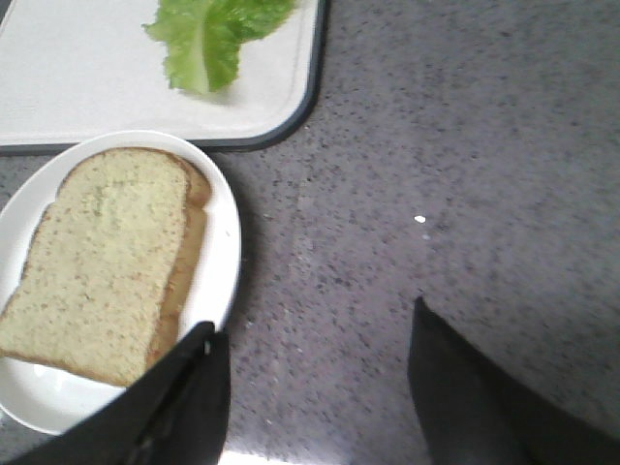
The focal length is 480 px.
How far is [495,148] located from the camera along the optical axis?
0.27 metres

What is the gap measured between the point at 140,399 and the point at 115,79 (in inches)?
13.39

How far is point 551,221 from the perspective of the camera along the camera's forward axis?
0.24 metres

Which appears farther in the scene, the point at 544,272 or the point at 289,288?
the point at 289,288

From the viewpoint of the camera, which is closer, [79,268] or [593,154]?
[593,154]

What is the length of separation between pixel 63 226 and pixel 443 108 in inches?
9.59

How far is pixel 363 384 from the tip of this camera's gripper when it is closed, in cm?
13.3

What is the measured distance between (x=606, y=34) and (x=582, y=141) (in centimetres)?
7.5

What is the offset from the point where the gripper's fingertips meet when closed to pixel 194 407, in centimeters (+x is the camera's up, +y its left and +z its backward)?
(-0.2, 2.4, 2.8)

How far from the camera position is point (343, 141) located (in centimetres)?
29.7

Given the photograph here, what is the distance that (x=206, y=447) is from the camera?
0.317 ft

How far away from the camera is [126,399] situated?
8.0cm

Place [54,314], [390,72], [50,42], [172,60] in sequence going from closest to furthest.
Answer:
[54,314] < [390,72] < [172,60] < [50,42]

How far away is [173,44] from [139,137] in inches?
3.17

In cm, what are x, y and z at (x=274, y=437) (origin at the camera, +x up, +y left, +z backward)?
(-10.8, 1.6, -23.9)

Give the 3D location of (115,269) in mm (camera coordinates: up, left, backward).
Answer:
(-28, 109, -274)

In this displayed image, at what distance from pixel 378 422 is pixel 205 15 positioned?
287mm

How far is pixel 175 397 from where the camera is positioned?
0.08 meters

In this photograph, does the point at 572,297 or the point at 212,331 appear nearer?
the point at 212,331

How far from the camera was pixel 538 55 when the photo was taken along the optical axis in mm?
285

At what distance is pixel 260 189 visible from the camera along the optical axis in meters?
0.30

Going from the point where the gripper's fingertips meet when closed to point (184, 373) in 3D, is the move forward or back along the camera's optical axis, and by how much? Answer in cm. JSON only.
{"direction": "back", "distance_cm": 2.9}

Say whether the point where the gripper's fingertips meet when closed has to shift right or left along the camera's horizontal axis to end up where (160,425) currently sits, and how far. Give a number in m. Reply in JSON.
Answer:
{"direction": "left", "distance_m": 0.025}

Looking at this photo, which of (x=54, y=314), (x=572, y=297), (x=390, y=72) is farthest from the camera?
(x=390, y=72)

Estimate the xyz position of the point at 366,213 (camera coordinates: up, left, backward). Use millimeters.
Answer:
(4, -34, -273)

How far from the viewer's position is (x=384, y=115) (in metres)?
0.30

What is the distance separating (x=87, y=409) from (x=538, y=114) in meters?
0.30
